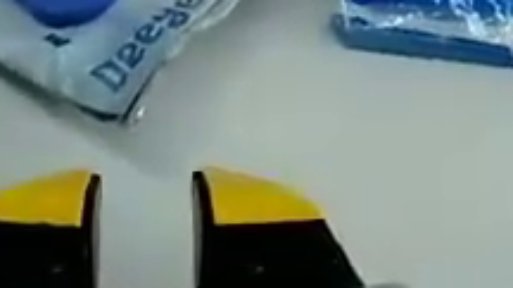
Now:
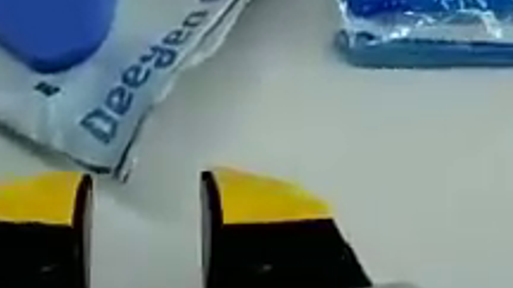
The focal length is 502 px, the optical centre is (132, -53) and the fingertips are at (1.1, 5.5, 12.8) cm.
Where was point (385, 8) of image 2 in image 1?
out of view
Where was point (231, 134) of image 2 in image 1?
[231, 100]
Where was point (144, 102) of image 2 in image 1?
[156, 57]
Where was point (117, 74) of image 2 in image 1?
[130, 32]
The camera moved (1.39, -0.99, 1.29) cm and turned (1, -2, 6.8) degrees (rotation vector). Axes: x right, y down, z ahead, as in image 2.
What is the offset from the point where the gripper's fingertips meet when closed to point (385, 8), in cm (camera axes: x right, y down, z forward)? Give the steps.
In image 1: out of view, so can't triangulate
Depth: about 14.9 cm
Right of the camera: about 8.3 cm
Down from the camera: about 2.0 cm
From the fingertips = (right, down, depth) - fingertips = (8.3, 2.0, 14.9) - (1.1, 5.5, 12.8) = (7.2, -3.5, 2.1) cm
Between the fingers? no
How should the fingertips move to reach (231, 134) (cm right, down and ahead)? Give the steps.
In image 1: (231, 100)
Lens distortion: too large to triangulate
Depth: about 15.4 cm
Right of the camera: about 3.3 cm
Down from the camera: about 6.1 cm
From the fingertips = (right, down, depth) - fingertips = (3.3, 6.1, 15.4) - (1.1, 5.5, 12.8) = (2.2, 0.6, 2.6) cm
Between the fingers? no
